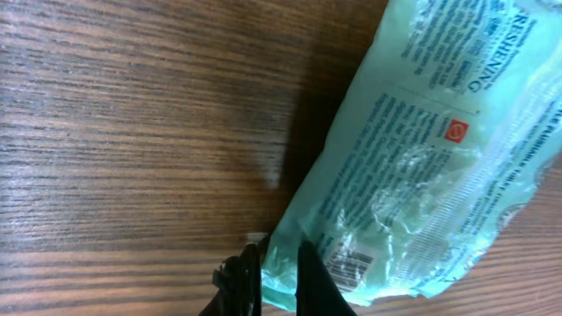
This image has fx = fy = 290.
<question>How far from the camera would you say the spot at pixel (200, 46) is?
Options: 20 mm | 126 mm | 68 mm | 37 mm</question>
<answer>68 mm</answer>
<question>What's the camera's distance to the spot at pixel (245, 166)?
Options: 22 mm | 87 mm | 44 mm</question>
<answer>87 mm</answer>
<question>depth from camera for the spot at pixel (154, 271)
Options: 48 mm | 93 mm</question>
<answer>93 mm</answer>
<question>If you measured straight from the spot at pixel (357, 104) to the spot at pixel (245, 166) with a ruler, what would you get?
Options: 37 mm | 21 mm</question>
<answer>37 mm</answer>
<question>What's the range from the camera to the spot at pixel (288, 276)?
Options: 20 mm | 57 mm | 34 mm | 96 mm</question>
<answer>96 mm</answer>
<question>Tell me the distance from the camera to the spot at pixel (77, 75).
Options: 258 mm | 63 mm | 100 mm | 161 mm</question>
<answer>63 mm</answer>
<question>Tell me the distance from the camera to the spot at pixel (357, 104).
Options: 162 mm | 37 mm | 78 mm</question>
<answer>78 mm</answer>
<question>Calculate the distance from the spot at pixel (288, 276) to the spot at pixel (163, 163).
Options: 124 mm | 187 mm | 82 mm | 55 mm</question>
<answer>55 mm</answer>
